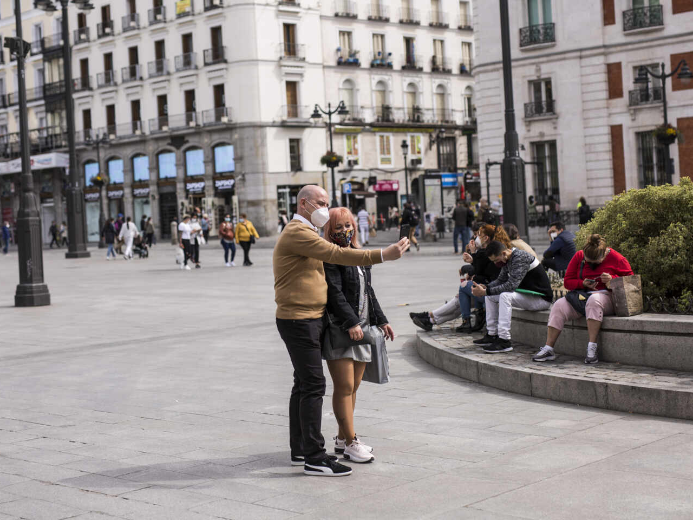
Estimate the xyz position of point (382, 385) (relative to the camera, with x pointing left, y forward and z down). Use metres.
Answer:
(-0.32, 8.69, 1.10)

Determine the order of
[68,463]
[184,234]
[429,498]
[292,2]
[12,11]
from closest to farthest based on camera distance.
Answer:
1. [429,498]
2. [68,463]
3. [184,234]
4. [292,2]
5. [12,11]

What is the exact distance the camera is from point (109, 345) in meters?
11.8

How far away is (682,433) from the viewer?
635cm

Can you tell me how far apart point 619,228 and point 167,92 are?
50691 mm

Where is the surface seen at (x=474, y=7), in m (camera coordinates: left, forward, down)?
(-4.94, 38.45, -9.77)

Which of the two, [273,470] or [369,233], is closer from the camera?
[273,470]

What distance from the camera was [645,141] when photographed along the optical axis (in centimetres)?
3604

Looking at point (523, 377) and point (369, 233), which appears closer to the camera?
point (523, 377)

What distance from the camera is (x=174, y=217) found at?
57.3 metres

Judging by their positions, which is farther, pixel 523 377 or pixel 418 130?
pixel 418 130

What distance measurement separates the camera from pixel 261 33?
53.6 metres

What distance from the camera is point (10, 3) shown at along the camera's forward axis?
6767cm

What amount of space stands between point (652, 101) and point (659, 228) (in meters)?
28.3

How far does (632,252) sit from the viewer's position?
8.83 meters

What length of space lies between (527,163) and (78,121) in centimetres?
3697

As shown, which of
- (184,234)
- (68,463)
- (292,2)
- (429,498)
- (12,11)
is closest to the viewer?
(429,498)

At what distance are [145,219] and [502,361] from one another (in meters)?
48.6

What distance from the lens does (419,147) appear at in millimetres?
61922

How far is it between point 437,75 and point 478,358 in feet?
182

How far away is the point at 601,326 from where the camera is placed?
8.11 meters

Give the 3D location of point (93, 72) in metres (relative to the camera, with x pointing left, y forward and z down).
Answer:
(15.70, 61.60, -11.63)

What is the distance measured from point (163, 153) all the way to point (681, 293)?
168 feet
